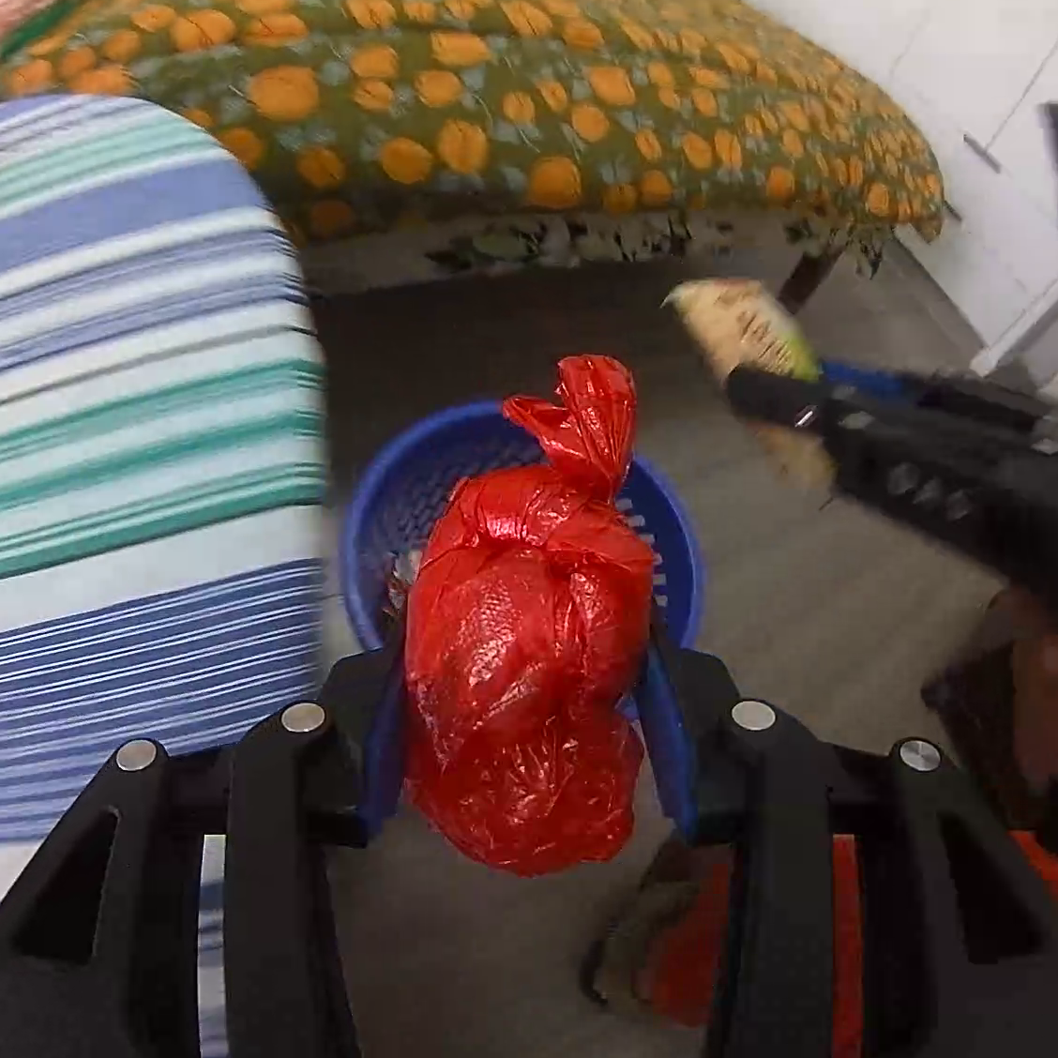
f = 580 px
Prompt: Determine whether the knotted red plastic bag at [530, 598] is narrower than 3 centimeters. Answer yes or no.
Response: no

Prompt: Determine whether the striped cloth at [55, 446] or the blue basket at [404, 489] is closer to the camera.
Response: the striped cloth

